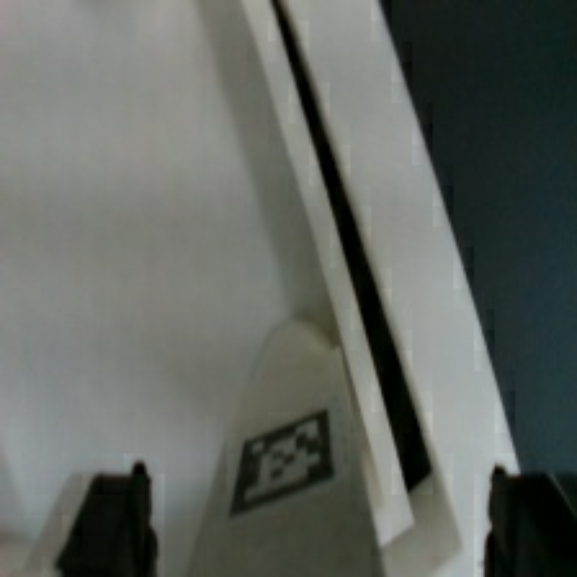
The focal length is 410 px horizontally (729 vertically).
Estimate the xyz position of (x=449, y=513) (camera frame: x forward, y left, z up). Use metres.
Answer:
(0.122, -0.047, -0.039)

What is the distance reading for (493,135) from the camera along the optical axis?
13.7 centimetres

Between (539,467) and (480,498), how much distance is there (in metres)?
0.045

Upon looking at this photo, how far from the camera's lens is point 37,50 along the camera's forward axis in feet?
0.445

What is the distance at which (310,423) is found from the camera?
0.297 ft

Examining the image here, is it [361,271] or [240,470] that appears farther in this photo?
[361,271]

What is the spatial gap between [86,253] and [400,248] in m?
0.106

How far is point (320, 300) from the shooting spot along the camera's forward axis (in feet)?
0.463

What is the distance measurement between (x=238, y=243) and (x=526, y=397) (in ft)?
0.350

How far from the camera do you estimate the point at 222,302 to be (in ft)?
0.468

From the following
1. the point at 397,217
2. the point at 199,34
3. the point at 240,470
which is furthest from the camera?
the point at 199,34

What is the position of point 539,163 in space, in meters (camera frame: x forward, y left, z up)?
(0.138, -0.083, 0.023)

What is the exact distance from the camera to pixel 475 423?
117 millimetres

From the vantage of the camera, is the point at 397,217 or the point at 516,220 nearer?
the point at 397,217

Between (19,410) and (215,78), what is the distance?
0.098 metres

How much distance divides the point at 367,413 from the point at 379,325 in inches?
1.08

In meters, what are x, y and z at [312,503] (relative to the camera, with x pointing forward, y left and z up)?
(0.071, -0.004, -0.022)

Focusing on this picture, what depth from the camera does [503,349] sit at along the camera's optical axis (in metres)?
0.144

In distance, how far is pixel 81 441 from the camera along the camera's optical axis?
0.148 meters

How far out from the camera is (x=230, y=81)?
0.444 feet

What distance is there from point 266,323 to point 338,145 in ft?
0.159

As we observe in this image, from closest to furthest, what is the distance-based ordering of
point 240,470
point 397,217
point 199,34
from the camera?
1. point 240,470
2. point 397,217
3. point 199,34

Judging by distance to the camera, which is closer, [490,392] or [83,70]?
[490,392]
